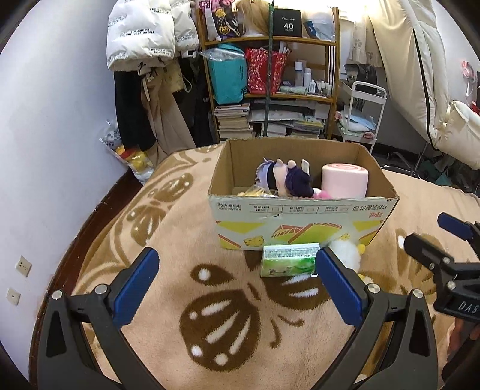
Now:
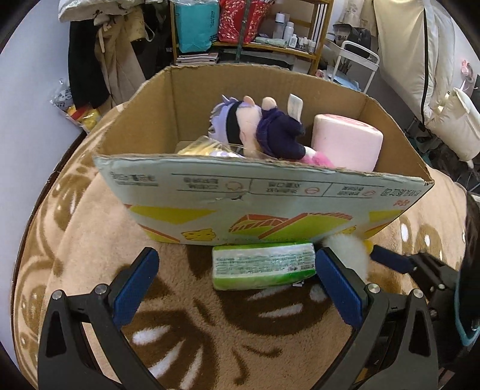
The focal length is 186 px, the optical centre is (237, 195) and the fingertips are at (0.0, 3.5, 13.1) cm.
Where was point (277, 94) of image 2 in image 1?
[297, 153]
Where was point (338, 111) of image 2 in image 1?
[340, 159]
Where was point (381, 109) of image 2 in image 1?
[368, 154]
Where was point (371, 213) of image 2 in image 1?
[354, 223]
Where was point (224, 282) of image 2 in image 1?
[267, 272]
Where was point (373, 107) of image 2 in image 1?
[364, 153]
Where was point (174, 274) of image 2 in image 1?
[236, 267]
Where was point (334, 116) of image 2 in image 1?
[335, 165]
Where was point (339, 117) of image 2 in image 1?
[338, 165]
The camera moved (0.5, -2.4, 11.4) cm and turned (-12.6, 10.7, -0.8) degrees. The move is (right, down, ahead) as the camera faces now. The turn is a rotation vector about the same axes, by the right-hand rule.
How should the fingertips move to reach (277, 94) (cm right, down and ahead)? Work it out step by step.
Same point in image 1: (297, 153)
Lens distortion: too large to triangulate
Depth by eye ≈ 17.8 cm
Right of the camera ≈ 4.3 cm
Down from the camera ≈ -11.0 cm
Offset = (right, down, depth) − fingertips = (4.3, -11.0, 17.8) − (0.0, 3.5, 13.1) = (4.3, -14.5, 4.7) cm
Between the fingers? no
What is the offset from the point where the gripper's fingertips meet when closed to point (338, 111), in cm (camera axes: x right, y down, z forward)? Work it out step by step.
Same point in image 1: (340, 159)
Lens distortion: noticeable, but triangulation still works here
Without the rotation = (340, 159) rotated by (12.6, -10.7, 0.8) degrees = (304, 120)
Disparity in x = 304 − 338 = -34 px
Pixels from centre = 304 − 237 = 67 px
Depth = (focal length × move right − pixels from centre × move ahead) ÷ disparity = (186 × 0.5 − 67 × 11.4) ÷ (-34) = (93 − 763.8) ÷ (-34) = -670.8 ÷ (-34) = 19.7 cm
Right of the camera ≈ 13.1 cm
Down from the camera ≈ -10.9 cm
Offset = (right, down, depth) − fingertips = (13.1, -10.9, 19.7) − (0.0, 3.5, 13.1) = (13.1, -14.4, 6.6) cm
Between the fingers? no
